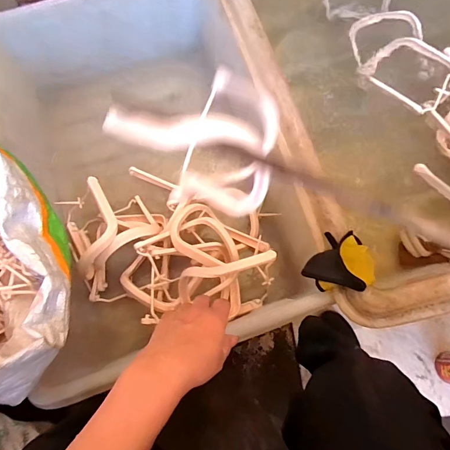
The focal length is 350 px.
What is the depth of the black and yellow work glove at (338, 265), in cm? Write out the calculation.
Edges: (301, 271), (374, 271)
Physical span ≈ 12.2 cm
Span in pixels = 374 - 301 = 73 px
Depth = focal length · physical span / span in pixels = 350 · 12.2 / 73 = 58.5 cm
